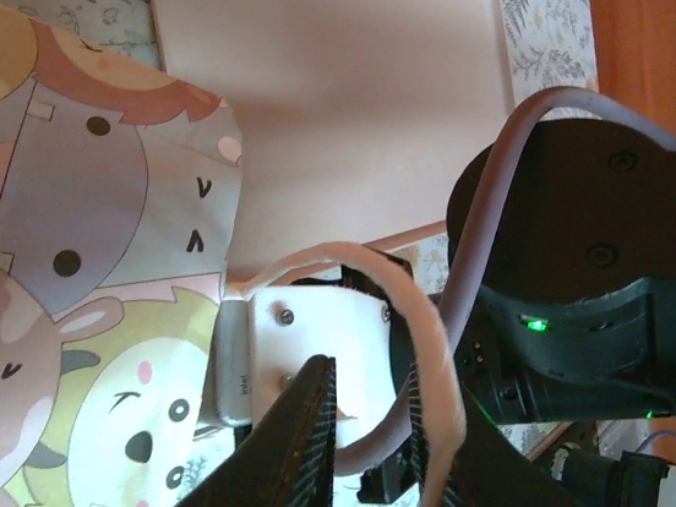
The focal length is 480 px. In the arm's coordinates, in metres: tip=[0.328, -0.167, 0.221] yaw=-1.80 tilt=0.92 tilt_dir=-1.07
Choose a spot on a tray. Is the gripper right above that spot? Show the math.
Tray: at (330, 78)
Going straight down, the gripper lands at: (222, 339)
Offset right in the image ≈ 0.154 m
Offset up in the image ≈ 0.162 m
Image right, in the arm's axes = (cos(yaw), sin(yaw)) = (cos(-1.80), sin(-1.80)) = (-0.227, -0.974)
Image up, in the arm's axes = (-sin(yaw), cos(yaw)) = (0.974, -0.227)
Move = offset right * image right + offset up * image up = 0.154 * (-0.227, -0.974) + 0.162 * (0.974, -0.227) = (0.123, -0.187) m
New position = tip + move = (0.328, -0.167) + (0.123, -0.187) = (0.451, -0.354) m
Distance to move = sqrt(0.123^2 + (-0.187)^2) = 0.224 m
Lined up (within 0.02 m)? 0.224 >= 0.02, so no
